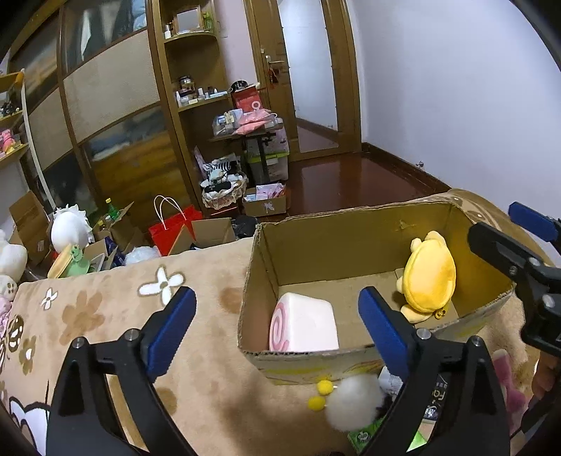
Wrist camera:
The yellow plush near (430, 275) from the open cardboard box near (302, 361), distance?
around 0.168 m
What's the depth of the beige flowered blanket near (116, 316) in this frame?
around 0.273 m
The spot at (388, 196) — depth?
around 1.305 m
